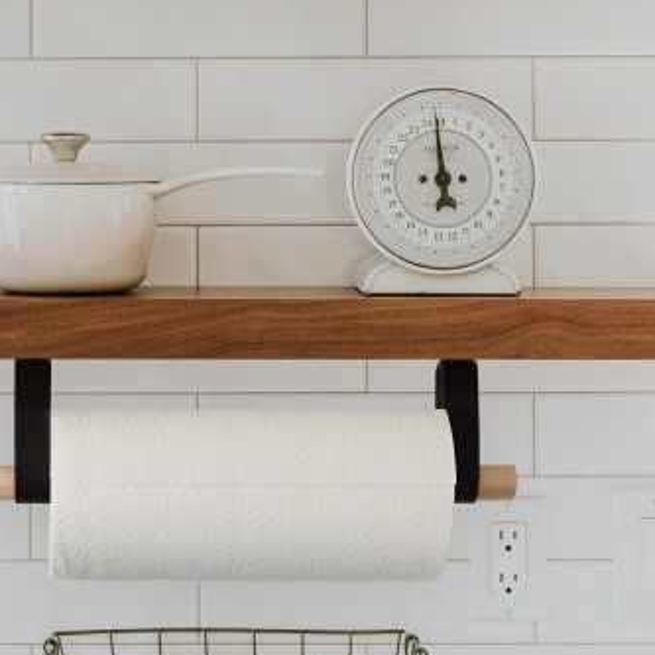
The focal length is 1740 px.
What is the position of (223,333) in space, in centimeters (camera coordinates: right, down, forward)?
(-9, 0, 145)

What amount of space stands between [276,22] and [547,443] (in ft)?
1.54

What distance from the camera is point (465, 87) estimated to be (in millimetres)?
1619

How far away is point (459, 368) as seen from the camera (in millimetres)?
1569

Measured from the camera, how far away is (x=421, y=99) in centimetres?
149

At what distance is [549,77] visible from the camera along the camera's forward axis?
5.32 feet

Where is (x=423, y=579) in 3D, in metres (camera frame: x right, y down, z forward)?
(0.08, 0.22, 1.54)

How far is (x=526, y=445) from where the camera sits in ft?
5.42

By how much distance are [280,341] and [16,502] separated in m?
0.29

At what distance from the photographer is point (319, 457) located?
148 cm

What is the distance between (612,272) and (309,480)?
371 millimetres

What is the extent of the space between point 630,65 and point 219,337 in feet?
1.58

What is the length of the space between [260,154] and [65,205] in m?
0.24

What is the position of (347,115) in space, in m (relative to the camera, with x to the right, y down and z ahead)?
(0.02, -0.20, 1.62)

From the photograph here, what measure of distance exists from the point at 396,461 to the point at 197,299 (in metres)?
0.22

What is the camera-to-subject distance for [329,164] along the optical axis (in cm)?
162

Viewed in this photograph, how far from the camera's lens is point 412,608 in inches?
65.3

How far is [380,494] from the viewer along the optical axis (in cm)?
148
